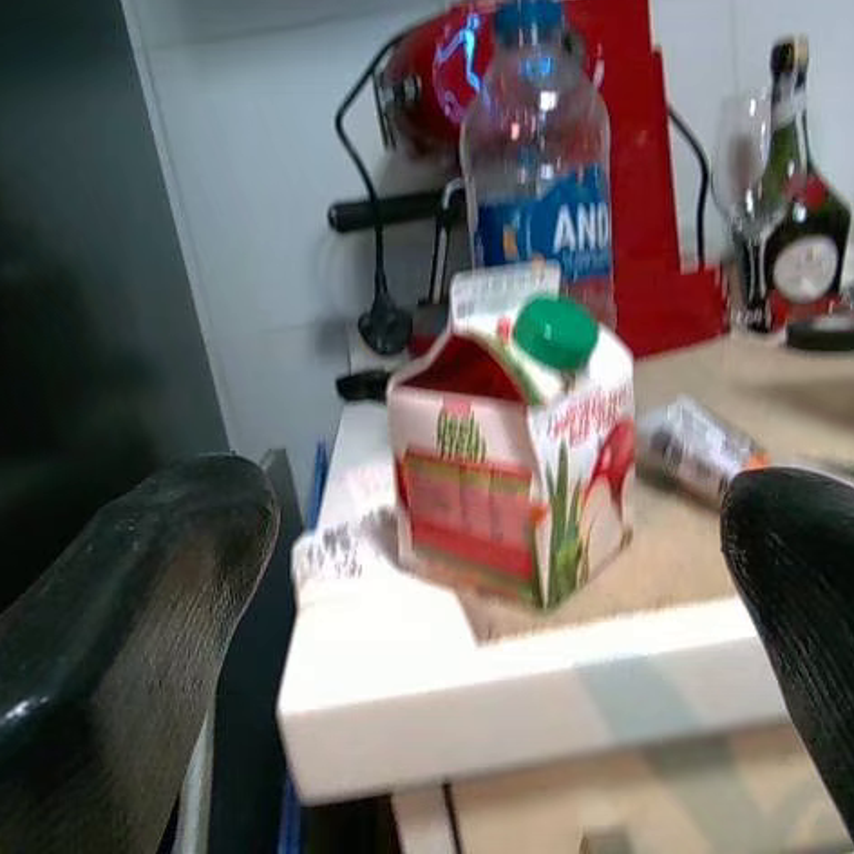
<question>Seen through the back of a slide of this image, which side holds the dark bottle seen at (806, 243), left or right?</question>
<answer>Left.</answer>
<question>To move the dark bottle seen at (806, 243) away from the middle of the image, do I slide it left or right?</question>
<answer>Right.</answer>
